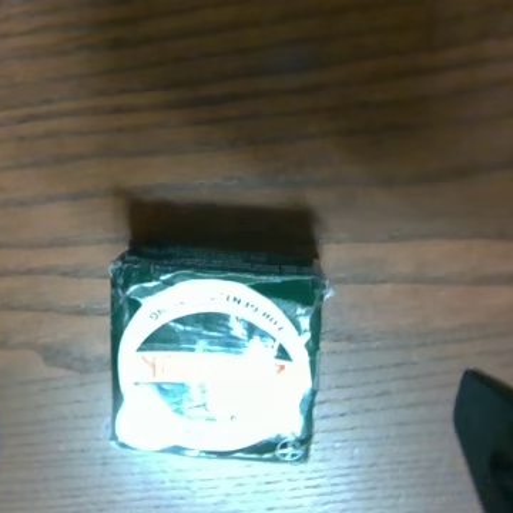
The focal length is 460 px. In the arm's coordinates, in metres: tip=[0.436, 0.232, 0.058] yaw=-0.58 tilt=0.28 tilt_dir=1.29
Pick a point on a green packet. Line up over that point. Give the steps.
Green packet: pixel (214, 308)
Going straight down, the gripper lands at: (223, 352)
Offset right in the image ~ -0.002 m
Offset up in the image ~ 0.013 m
Image right, in the arm's axes = (cos(yaw), sin(yaw)) = (cos(-0.58), sin(-0.58)) = (0.836, -0.548)
Image up, in the arm's axes = (-sin(yaw), cos(yaw)) = (0.548, 0.836)
Move = offset right * image right + offset up * image up = -0.002 * (0.836, -0.548) + 0.013 * (0.548, 0.836) = (0.005, 0.012) m
Target = tip + move = (0.436, 0.232) + (0.005, 0.012) = (0.441, 0.244) m
Length of the move = sqrt(0.005**2 + 0.012**2) = 0.013 m
Already lined up (within 0.02 m)? 0.013 < 0.02, so yes
